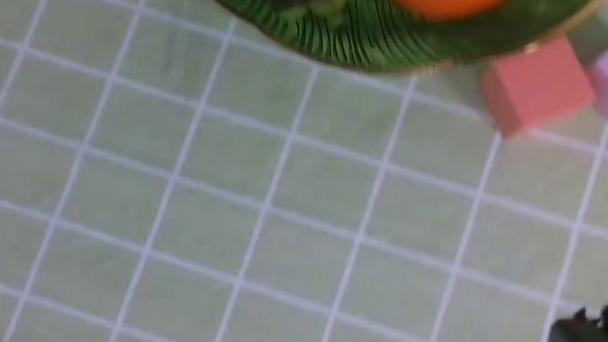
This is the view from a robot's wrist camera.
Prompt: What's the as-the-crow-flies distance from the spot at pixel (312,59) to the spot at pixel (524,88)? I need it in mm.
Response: 105

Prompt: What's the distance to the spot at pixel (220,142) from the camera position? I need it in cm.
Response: 41.1

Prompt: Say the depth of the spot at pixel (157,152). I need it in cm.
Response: 41.1

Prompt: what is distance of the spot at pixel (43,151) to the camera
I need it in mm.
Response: 411

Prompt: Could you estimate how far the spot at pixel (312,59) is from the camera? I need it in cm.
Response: 41.8

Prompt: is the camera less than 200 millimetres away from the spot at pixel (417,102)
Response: No

